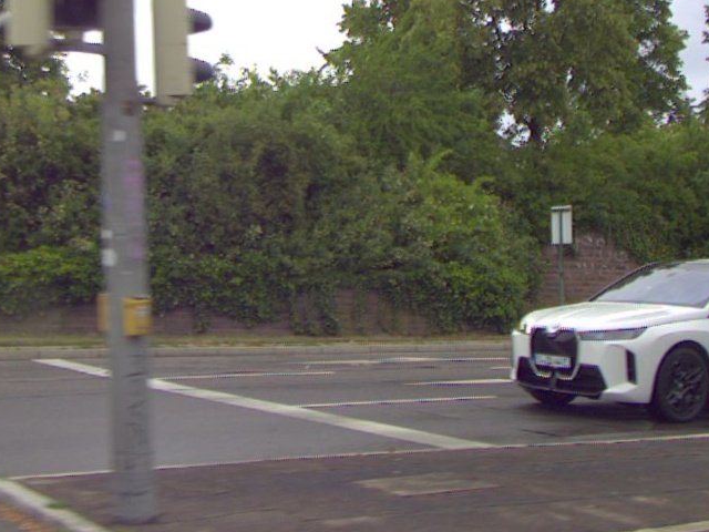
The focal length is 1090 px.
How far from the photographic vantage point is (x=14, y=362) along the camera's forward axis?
47.5ft

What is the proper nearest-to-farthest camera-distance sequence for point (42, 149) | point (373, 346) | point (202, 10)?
point (202, 10)
point (373, 346)
point (42, 149)

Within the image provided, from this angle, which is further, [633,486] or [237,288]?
[237,288]

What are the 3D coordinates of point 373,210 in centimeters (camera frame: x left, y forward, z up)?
(-34, 2369, 116)

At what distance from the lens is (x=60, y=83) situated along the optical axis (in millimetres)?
22459

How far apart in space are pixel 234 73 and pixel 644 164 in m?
11.9

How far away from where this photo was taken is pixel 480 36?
31468 millimetres

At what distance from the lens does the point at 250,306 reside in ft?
71.7

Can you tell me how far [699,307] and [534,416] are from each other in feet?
8.08

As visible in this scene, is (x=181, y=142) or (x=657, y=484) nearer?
(x=657, y=484)

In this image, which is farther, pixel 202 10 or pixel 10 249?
pixel 10 249

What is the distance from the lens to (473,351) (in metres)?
19.4

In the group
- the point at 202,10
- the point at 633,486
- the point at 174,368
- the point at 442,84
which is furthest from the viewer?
the point at 442,84

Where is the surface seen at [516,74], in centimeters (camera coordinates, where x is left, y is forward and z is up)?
(-423, 3023, 493)

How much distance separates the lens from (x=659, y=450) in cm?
821

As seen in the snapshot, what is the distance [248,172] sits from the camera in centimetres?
2245

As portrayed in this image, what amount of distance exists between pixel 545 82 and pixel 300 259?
14.0 m

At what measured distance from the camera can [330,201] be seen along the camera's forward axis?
77.3ft

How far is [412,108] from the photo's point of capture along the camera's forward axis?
26044mm

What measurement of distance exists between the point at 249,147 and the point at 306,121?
160cm

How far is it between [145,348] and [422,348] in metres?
13.7

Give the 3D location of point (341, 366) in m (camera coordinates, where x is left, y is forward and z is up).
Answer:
(0.22, 15.59, -1.36)

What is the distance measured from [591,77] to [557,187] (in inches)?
131
